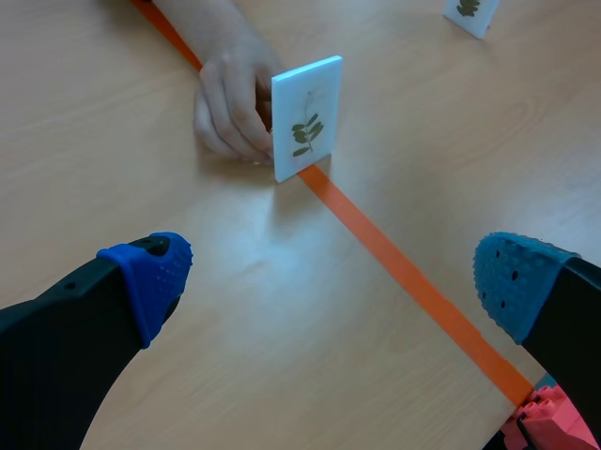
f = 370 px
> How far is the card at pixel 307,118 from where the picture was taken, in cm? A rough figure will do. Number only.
27
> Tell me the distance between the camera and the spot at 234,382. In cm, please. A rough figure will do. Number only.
23
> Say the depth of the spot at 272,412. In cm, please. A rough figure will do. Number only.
23
